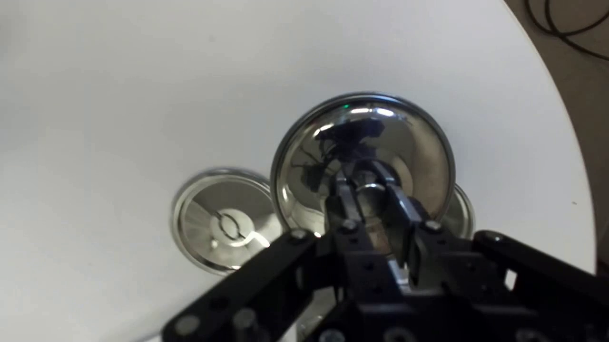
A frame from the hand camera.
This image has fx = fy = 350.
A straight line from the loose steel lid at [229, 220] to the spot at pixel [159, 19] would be 16 cm long.
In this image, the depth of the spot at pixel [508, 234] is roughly 30 cm.
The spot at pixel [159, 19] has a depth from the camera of 24 cm.
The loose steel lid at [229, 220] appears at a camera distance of 29 cm.
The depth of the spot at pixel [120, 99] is 26 cm.
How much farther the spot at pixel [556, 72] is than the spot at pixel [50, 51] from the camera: 76 cm.
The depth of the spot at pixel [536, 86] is 26 cm.
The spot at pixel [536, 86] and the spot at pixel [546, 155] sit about 6 cm from each other.
